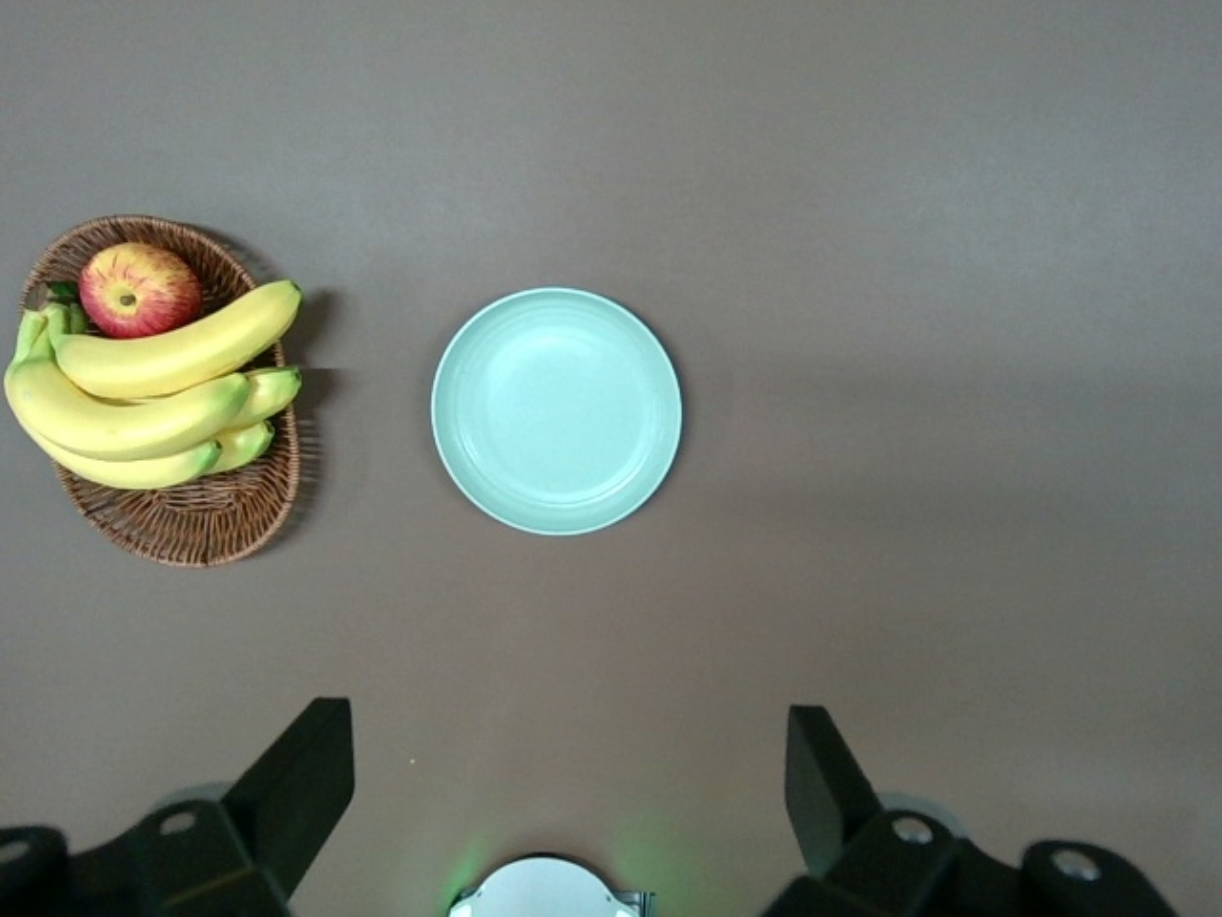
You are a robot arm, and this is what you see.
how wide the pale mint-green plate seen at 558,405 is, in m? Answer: 0.197 metres
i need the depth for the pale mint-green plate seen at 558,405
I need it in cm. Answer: 60.5 centimetres
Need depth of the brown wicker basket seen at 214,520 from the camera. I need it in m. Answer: 0.624 metres
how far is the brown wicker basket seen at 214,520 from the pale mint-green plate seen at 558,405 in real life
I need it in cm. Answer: 30.9 centimetres
